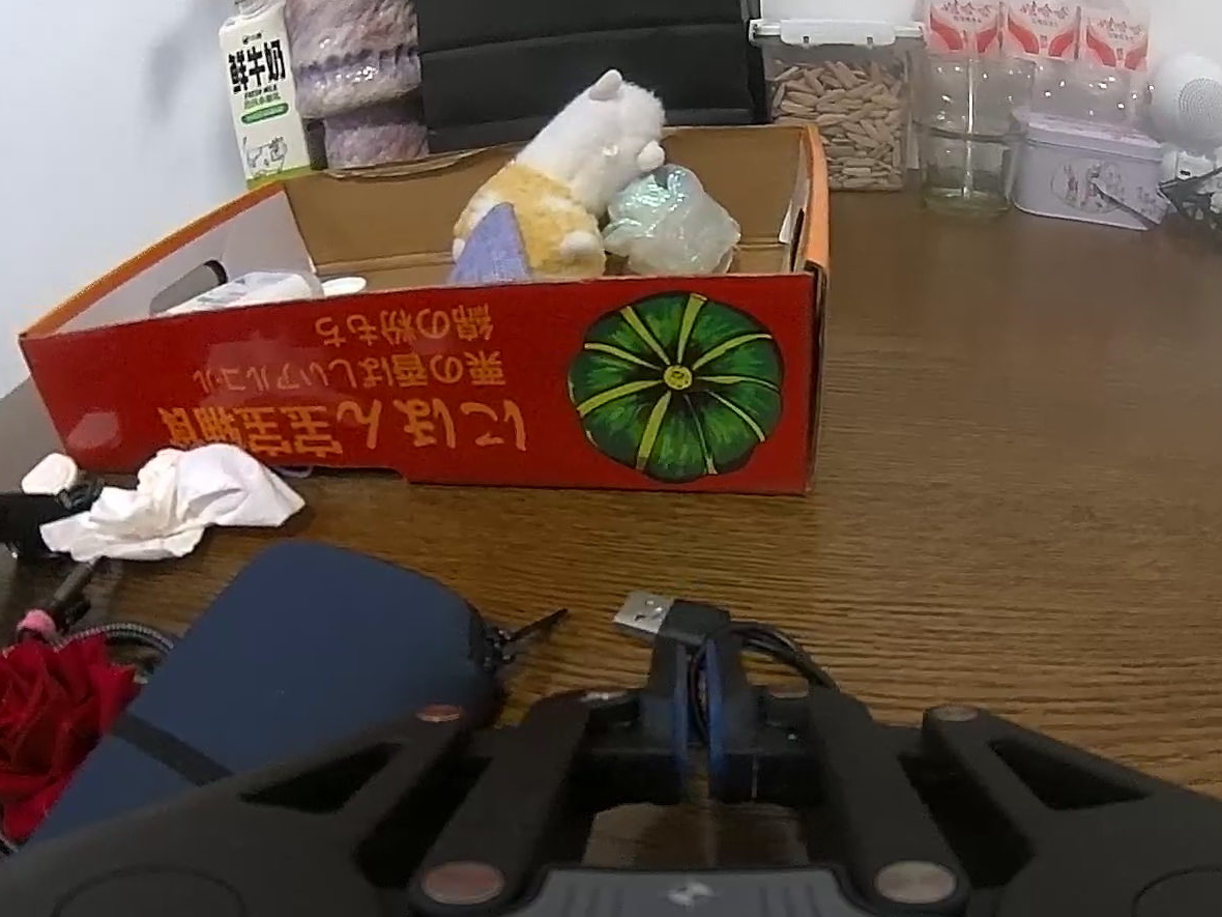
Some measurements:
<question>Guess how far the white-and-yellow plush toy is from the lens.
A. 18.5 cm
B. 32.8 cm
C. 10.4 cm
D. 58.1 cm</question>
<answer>B.</answer>
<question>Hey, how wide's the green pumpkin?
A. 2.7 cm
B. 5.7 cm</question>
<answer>B.</answer>
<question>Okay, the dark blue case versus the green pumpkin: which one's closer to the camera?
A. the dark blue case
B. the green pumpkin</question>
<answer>A.</answer>
